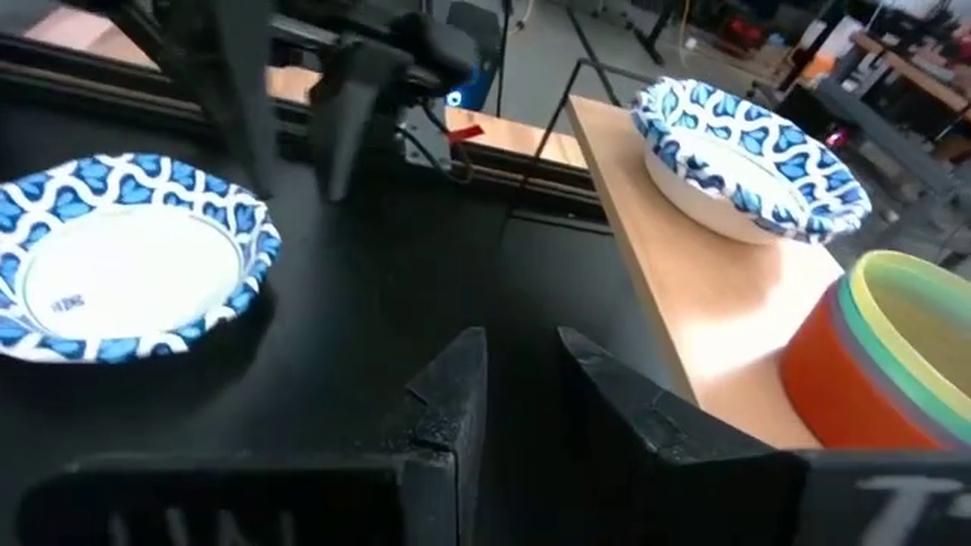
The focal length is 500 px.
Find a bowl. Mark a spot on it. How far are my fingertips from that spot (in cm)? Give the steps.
Where the fingertips would meet: pixel (530, 357), depth ≈ 10.9 cm
Bowl: pixel (794, 187), depth ≈ 39.8 cm
Ahead = object depth - fingertip depth = 39.8 - 10.9 = 28.9 cm
Right of the fingertips ≈ 24.2 cm
Down from the fingertips ≈ -8.8 cm
Total distance = √(ahead² + right² + down²) = √(28.9² + 24.2² + (-8.8)²) = 38.7 cm
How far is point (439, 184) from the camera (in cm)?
54.0
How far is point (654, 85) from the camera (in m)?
0.379
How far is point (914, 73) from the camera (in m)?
2.838
